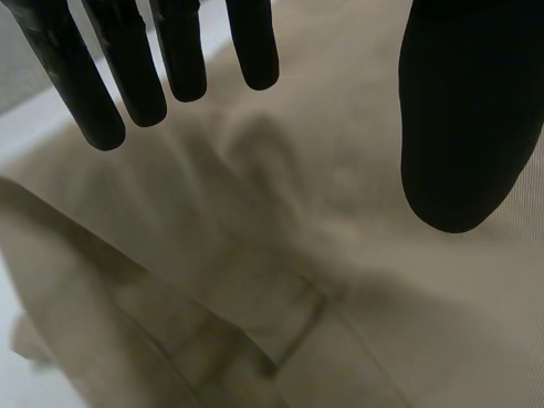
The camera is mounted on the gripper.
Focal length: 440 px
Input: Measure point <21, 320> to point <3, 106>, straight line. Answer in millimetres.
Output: Just about 514 millimetres.
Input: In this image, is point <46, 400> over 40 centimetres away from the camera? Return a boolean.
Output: False
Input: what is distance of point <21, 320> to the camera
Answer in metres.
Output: Its depth is about 0.234 metres.
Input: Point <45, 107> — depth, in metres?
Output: Maybe 0.573 metres.
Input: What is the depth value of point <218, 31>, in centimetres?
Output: About 56.9 centimetres.
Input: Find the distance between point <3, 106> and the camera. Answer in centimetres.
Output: Looks like 62.2 centimetres.
